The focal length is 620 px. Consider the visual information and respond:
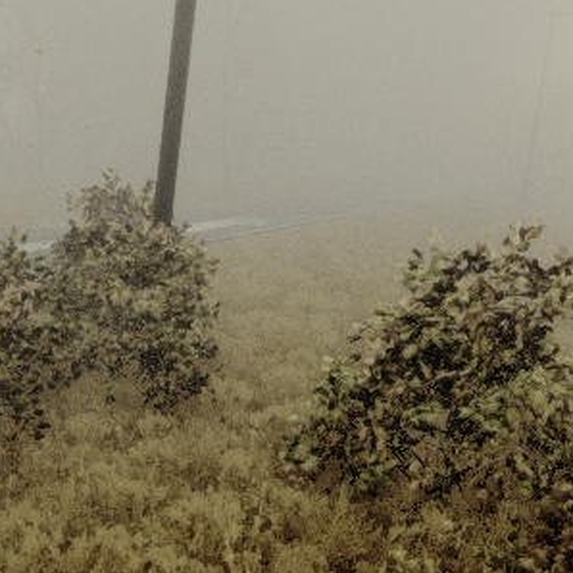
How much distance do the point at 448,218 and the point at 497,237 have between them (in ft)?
18.3

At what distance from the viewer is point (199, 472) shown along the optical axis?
677cm

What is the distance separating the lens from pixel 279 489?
6.25 m

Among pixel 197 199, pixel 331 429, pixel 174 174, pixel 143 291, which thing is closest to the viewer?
pixel 331 429

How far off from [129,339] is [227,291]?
7.03 metres

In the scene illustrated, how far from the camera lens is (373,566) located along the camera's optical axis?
5.10 metres

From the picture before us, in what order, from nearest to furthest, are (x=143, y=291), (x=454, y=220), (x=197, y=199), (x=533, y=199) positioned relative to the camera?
1. (x=143, y=291)
2. (x=454, y=220)
3. (x=197, y=199)
4. (x=533, y=199)

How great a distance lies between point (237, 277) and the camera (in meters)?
15.5

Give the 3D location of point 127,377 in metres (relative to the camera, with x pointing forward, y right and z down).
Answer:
(8.59, -2.26, 1.32)

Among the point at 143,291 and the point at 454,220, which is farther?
the point at 454,220

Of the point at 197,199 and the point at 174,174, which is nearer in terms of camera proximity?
the point at 174,174

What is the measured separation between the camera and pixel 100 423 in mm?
7561

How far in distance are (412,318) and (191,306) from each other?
11.0 feet

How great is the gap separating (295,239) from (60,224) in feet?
31.7

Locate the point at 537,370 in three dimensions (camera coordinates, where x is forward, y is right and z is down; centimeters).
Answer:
(493, 200, 69)

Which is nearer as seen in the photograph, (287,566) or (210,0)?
(287,566)

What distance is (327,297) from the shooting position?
14127 millimetres
